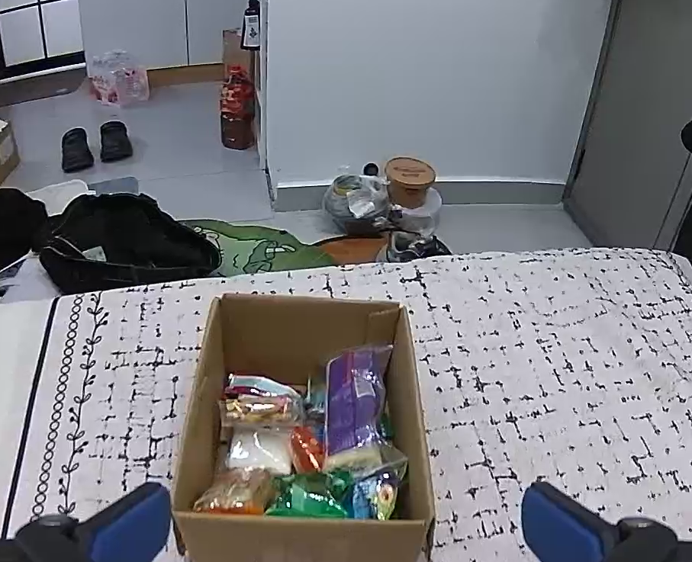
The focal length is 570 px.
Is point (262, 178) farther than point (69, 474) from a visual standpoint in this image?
Yes

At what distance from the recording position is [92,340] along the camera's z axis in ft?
1.78

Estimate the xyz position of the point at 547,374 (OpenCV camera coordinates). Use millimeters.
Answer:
(198, 88, 528)

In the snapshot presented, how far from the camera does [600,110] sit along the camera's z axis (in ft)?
5.04

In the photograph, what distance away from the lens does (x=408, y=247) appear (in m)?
1.32

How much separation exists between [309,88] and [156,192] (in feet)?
1.92

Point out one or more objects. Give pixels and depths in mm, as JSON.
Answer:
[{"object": "black bag", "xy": [125, 240], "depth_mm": 1162}, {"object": "patterned bedspread", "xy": [583, 379], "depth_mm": 521}, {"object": "purple pack", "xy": [354, 405], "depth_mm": 417}, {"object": "open cardboard box", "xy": [305, 328], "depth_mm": 474}]

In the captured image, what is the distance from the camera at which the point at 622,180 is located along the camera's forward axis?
4.840 feet

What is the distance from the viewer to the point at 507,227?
1.65 metres

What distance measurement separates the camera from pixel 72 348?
53.4 centimetres

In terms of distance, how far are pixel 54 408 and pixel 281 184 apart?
1209 millimetres

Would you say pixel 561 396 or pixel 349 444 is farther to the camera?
pixel 561 396

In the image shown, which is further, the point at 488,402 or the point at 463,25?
the point at 463,25

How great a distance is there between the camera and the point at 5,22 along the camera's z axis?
2.49 metres

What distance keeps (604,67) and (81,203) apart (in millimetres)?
1467

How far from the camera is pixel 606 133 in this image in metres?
1.52

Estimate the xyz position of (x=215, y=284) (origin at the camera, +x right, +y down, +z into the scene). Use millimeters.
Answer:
(-142, 3, 612)

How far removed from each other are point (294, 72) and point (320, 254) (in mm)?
495
